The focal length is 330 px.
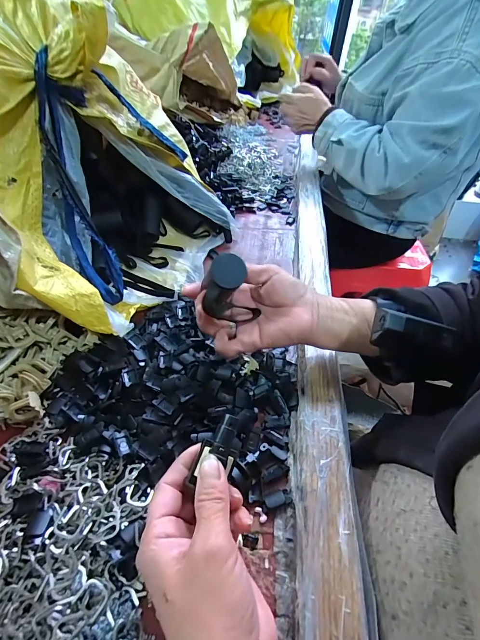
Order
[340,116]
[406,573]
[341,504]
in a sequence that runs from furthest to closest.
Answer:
[340,116] → [341,504] → [406,573]

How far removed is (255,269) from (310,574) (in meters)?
0.236

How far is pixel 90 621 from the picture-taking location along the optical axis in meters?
0.202

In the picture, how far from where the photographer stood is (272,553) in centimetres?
23.9

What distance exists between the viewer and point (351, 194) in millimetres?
740

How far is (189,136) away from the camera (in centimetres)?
66.1

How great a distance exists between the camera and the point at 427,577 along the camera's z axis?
7.82 inches

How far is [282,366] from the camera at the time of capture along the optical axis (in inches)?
13.72

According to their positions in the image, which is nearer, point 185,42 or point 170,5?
point 185,42

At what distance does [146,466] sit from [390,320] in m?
0.226

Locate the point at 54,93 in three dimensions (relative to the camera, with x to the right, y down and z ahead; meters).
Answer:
(-0.195, -0.239, 0.350)

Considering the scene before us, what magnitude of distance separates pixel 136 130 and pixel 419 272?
2.463ft

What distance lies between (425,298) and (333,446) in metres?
0.158

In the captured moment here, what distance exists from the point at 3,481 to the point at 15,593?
0.266ft

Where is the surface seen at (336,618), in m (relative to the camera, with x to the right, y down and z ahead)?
(0.059, 0.183, 0.204)

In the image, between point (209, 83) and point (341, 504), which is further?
point (209, 83)

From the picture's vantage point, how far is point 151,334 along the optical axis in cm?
35.6

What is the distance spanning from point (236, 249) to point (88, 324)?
0.259m

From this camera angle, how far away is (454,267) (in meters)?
1.773

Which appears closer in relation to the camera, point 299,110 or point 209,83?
point 299,110

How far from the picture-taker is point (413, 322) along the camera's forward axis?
10.39 inches

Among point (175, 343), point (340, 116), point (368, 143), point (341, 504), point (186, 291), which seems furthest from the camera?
point (340, 116)

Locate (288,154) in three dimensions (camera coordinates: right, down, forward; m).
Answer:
(0.121, -0.408, 0.817)
